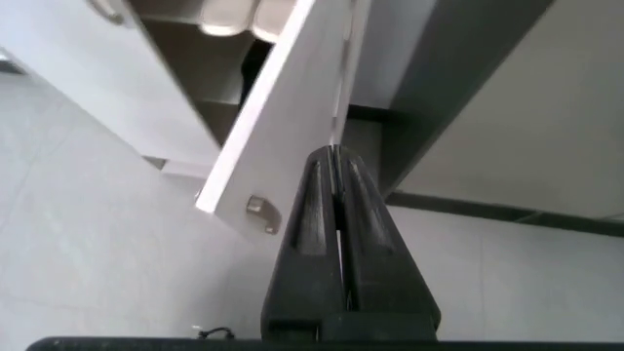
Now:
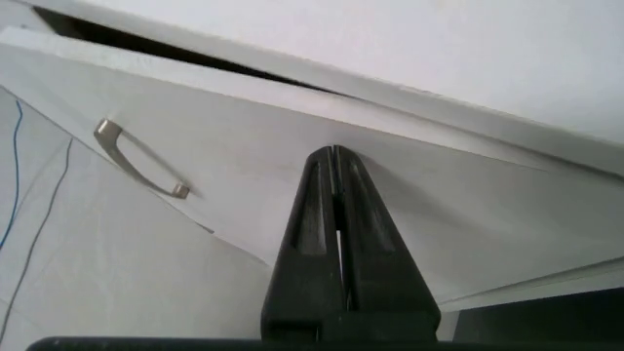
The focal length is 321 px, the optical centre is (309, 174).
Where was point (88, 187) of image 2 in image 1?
[14, 161]
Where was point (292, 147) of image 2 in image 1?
out of view
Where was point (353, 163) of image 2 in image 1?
on the gripper
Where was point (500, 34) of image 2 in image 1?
out of view
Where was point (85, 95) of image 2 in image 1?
out of view
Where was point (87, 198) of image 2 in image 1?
[16, 171]
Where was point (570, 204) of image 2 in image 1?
out of view
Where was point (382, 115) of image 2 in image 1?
out of view
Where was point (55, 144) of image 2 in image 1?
out of view
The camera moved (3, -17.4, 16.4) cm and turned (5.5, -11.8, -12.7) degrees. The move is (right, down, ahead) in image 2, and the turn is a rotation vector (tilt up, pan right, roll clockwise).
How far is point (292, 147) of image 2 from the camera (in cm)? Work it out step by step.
In image 1: out of view, so can't triangulate
Depth ≈ 14.5 cm
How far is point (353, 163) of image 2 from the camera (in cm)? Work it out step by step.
In image 1: it moves with the camera, so can't triangulate
Depth ≈ 11.8 cm
